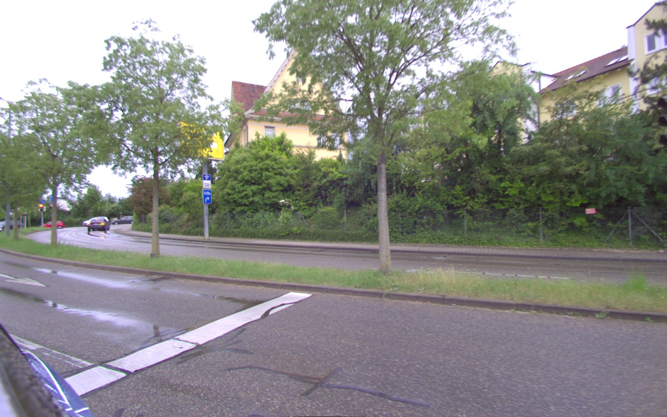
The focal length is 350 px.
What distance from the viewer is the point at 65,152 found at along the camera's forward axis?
13501 mm

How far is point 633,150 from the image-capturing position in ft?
41.7

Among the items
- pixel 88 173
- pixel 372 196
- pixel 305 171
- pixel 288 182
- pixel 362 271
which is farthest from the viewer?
pixel 288 182

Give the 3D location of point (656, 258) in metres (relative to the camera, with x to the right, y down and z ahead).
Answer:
(12.14, 1.82, 12.85)

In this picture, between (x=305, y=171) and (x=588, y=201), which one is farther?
(x=305, y=171)

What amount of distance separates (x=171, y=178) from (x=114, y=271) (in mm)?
3058

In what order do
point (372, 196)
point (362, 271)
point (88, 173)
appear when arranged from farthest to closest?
point (372, 196), point (88, 173), point (362, 271)

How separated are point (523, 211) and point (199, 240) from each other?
2102cm

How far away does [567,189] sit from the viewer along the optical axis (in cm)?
1397

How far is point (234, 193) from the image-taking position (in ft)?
76.3

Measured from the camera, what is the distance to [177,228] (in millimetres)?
30303

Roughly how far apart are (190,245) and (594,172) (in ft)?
71.0

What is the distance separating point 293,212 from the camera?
2258 cm

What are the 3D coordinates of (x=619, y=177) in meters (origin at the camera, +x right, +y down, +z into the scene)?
(11.04, -1.09, 13.15)

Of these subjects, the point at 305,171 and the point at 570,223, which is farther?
the point at 305,171

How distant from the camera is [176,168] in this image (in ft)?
33.5

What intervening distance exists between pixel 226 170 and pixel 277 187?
5.21 metres

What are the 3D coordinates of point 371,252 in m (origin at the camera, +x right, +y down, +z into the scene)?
(2.04, 2.07, 16.39)

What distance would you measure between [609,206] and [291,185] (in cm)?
1676

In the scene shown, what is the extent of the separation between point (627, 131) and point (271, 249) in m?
16.3

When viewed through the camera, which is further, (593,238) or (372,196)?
(372,196)

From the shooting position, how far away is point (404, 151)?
1799 cm

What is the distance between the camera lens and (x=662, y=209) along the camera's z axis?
1375 cm
